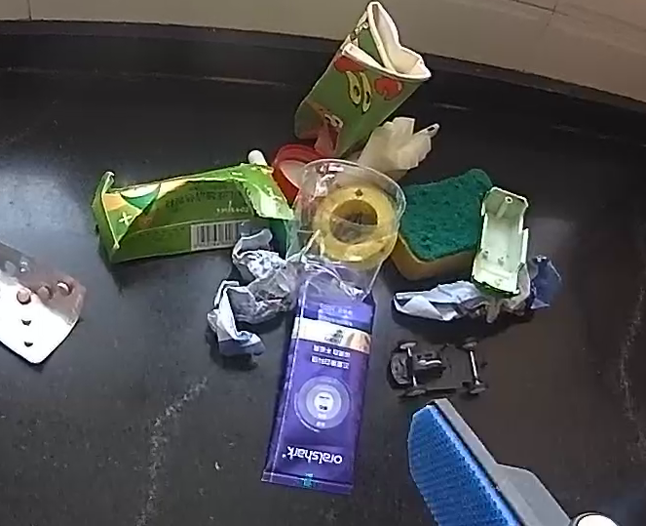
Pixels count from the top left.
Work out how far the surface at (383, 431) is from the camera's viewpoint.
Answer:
about 0.364 m
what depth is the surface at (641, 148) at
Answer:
about 0.597 m
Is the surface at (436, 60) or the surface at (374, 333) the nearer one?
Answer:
the surface at (374, 333)
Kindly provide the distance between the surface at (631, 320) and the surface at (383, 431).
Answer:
about 0.257 m
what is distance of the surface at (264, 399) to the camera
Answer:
about 0.355 m
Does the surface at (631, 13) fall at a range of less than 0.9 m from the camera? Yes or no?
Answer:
yes
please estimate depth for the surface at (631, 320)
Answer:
about 0.466 m
